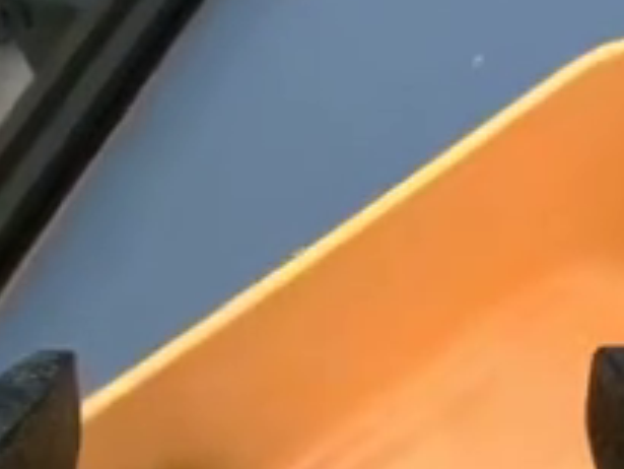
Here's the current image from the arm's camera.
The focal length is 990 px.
point (53, 275) further than 13 inches from cam no
point (168, 92) further than 5 inches from cam yes
point (175, 111) further than 5 inches from cam yes
point (312, 65) further than 6 inches from cam yes
point (531, 418) further than 5 inches from cam yes
point (567, 147) further than 5.4 inches from cam yes
At what distance from the camera does point (269, 315) appear? Reply in plain English. Point (269, 315) appears at a camera distance of 6.9 inches.
how far away is point (168, 92) from point (567, 147)
Reply in plain English. Point (567, 147) and point (168, 92) sit about 4.7 inches from each other.
